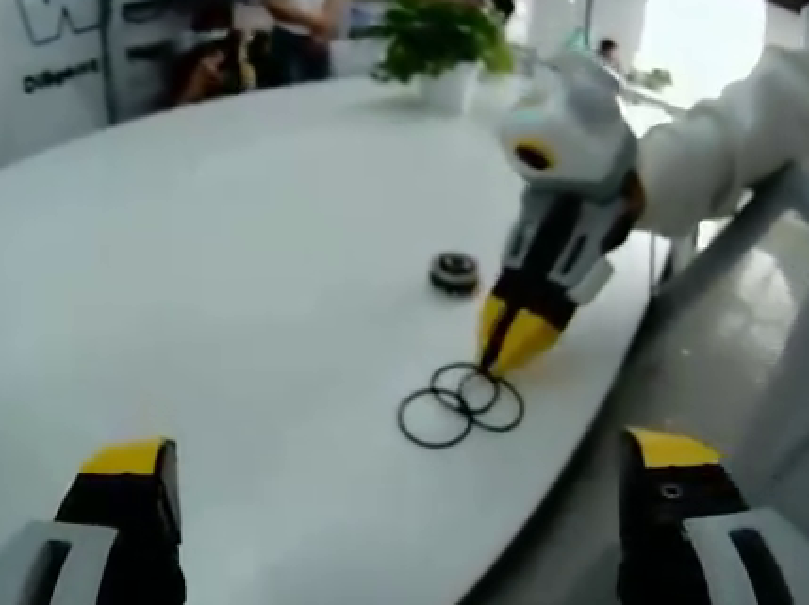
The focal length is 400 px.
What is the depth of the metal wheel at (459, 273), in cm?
33.2
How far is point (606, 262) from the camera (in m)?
0.212
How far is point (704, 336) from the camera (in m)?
0.242
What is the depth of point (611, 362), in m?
0.260
